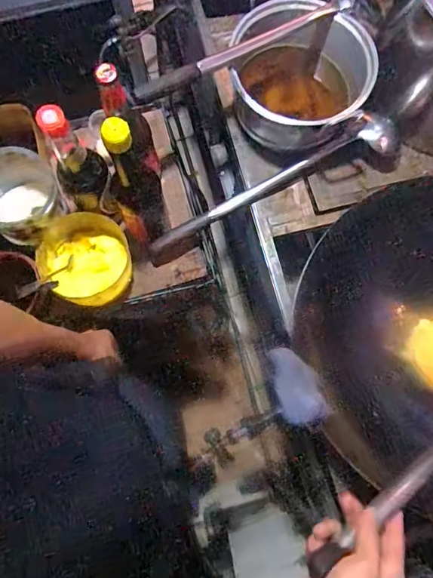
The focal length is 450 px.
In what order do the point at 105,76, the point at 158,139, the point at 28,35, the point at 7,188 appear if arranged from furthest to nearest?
1. the point at 28,35
2. the point at 158,139
3. the point at 7,188
4. the point at 105,76

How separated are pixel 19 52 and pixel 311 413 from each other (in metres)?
1.046

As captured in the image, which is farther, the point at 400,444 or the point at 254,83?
the point at 254,83

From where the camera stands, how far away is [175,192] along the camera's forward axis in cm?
79.5

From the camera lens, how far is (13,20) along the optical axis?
1.012 m

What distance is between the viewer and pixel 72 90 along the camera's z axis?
115.5cm

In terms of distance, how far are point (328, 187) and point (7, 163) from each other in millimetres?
513

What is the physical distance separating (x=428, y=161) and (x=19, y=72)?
951 mm

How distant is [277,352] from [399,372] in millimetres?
267

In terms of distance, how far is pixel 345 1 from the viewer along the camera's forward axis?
2.232ft

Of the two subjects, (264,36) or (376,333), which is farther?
(376,333)

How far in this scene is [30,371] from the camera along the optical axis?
0.600m

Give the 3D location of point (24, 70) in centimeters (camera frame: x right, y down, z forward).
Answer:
(-46.5, -52.9, 109.8)

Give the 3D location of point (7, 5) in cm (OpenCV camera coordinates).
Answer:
(-45.0, -61.2, 97.9)

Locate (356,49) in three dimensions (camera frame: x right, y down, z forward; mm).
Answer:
(233, -398, 754)

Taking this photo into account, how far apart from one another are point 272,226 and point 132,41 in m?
0.567

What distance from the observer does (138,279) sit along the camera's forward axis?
2.483 feet

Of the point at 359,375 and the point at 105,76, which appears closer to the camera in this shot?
the point at 105,76

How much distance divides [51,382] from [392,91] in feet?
2.274

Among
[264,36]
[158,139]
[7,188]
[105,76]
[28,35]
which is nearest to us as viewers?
[105,76]

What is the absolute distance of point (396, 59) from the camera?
70.6 centimetres

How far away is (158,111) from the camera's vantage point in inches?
32.43

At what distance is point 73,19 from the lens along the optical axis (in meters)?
1.032
